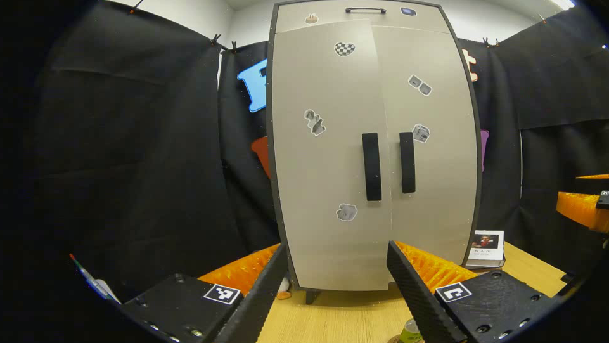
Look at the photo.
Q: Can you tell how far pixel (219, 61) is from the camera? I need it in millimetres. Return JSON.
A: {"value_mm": 1013}
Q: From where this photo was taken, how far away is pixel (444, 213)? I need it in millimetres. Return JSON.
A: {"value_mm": 388}
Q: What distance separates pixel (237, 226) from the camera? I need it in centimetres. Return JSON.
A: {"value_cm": 113.8}
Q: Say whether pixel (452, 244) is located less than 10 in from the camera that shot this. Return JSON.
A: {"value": false}
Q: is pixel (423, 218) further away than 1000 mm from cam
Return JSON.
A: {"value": false}
